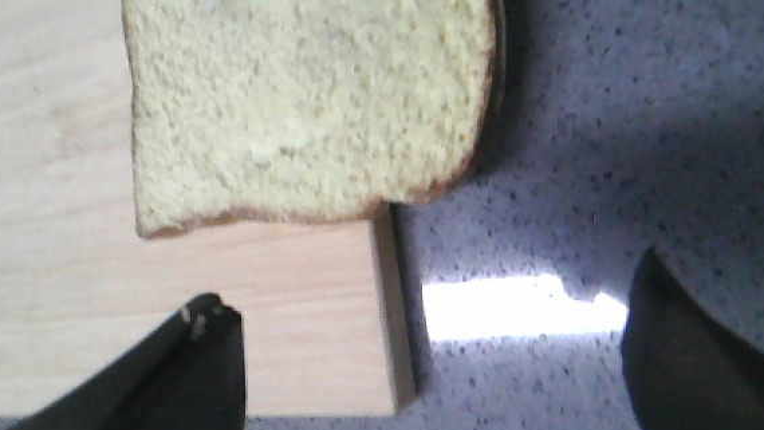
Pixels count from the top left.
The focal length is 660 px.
How should I move — left/right, up/down — so the gripper aims at the bread at x=310, y=30?
A. right by 3.9 centimeters, then down by 3.3 centimeters B. left by 3.9 centimeters, then down by 3.3 centimeters C. left by 3.9 centimeters, then up by 3.3 centimeters D. right by 3.9 centimeters, then up by 3.3 centimeters
C. left by 3.9 centimeters, then up by 3.3 centimeters
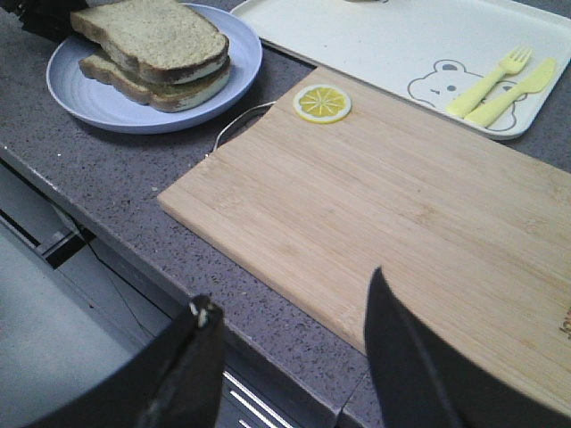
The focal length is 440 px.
How should I move — left/right, up/down — so the gripper aims at the brown-crusted bread slice at x=159, y=40?
A. right by 12.9 centimeters, then down by 6.9 centimeters B. left by 12.9 centimeters, then up by 6.9 centimeters C. right by 12.9 centimeters, then up by 6.9 centimeters D. left by 12.9 centimeters, then down by 6.9 centimeters
B. left by 12.9 centimeters, then up by 6.9 centimeters
